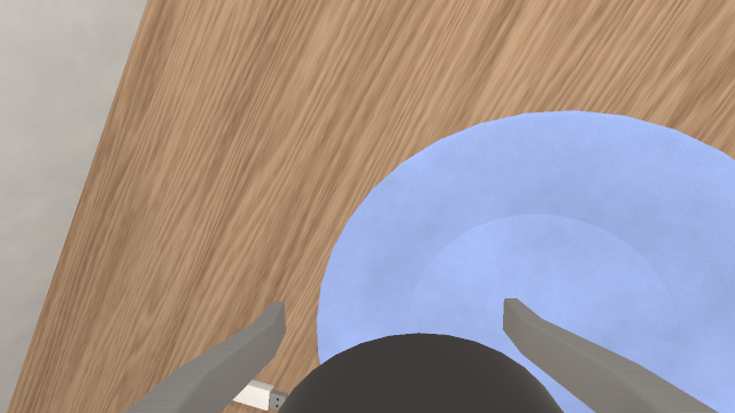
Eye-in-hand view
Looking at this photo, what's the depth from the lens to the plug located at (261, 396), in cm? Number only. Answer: 24.9
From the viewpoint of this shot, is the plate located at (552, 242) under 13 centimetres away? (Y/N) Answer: N
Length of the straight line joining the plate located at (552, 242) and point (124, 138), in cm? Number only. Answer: 30.4
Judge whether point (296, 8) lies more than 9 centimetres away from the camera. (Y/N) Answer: Y
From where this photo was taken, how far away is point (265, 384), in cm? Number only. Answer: 25.3
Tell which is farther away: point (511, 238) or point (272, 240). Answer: point (272, 240)
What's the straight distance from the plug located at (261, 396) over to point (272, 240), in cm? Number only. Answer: 11.5
